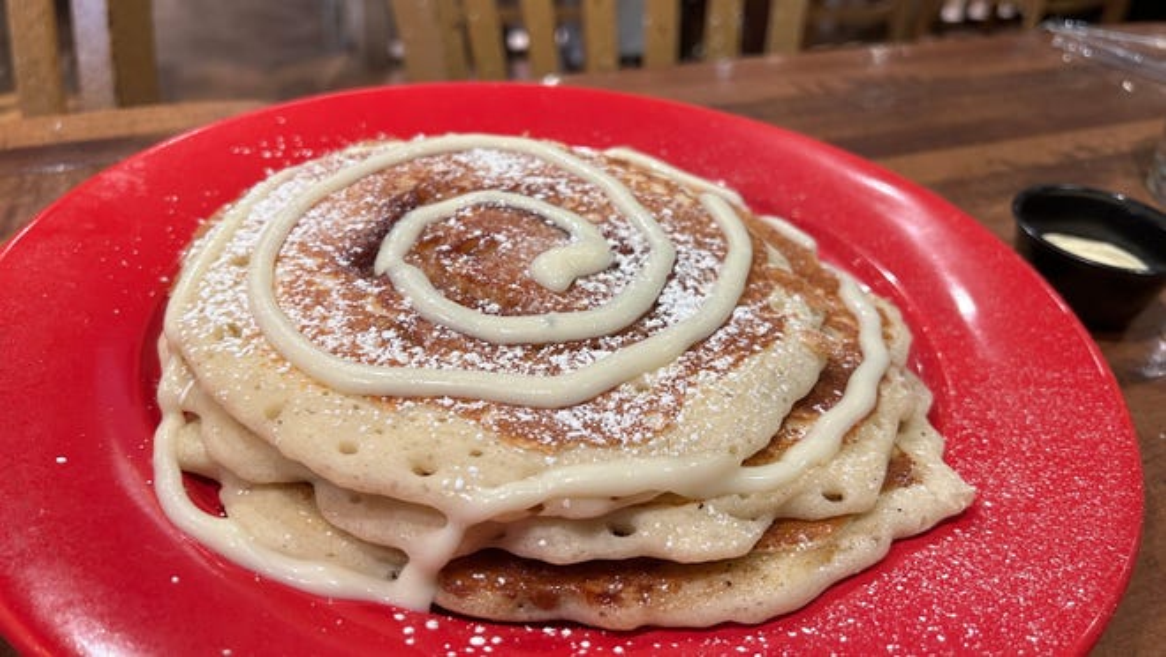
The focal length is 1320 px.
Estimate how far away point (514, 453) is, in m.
0.271
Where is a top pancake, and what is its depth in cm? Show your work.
Location: (495, 279)
Edges: (172, 311), (824, 354)
Size in the image = sqrt((824 - 172)**2 + (354 - 311)**2) = 653 px
Real size ~ 14.7 cm
Distance from the camera = focal length * real size / size in the image = 1320 * 14.7 / 653 = 29.7 cm
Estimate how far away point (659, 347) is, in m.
0.298
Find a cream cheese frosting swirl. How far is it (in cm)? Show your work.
Location: (509, 325)
Edges: (248, 290), (742, 286)
Size in the image = sqrt((742 - 248)**2 + (290 - 286)**2) = 494 px
Real size ~ 11.3 cm
Distance from the camera = focal length * real size / size in the image = 1320 * 11.3 / 494 = 30.2 cm
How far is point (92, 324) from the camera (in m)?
0.307
